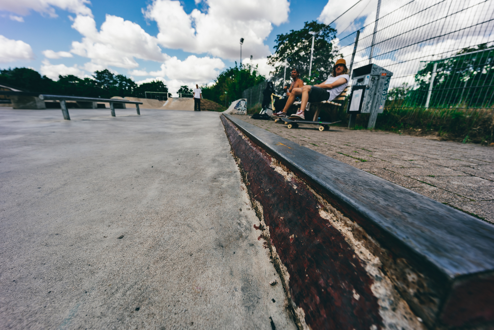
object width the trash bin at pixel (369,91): 50 cm
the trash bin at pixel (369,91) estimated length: 89 cm
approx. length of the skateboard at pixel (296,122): 79 cm
